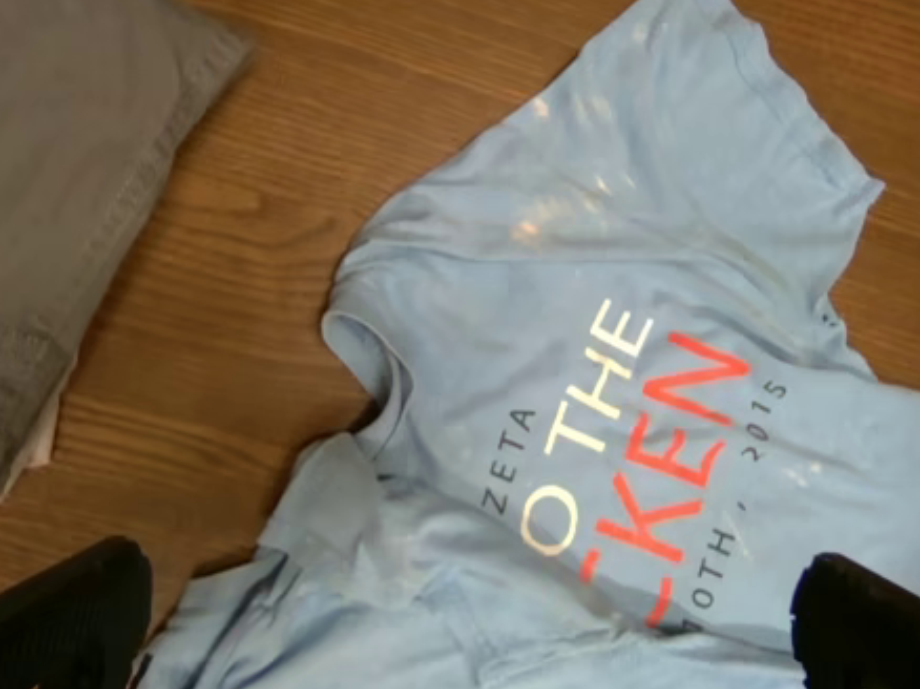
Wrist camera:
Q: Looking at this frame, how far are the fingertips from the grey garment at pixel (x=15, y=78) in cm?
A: 28.2
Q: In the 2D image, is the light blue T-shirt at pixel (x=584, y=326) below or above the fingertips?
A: above
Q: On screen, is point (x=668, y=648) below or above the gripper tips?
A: below
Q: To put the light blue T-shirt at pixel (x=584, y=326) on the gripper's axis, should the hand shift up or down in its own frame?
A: down
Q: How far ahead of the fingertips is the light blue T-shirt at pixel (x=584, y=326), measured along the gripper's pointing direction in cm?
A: 27.4
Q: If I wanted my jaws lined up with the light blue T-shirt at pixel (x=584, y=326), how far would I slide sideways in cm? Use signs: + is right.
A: 6.0
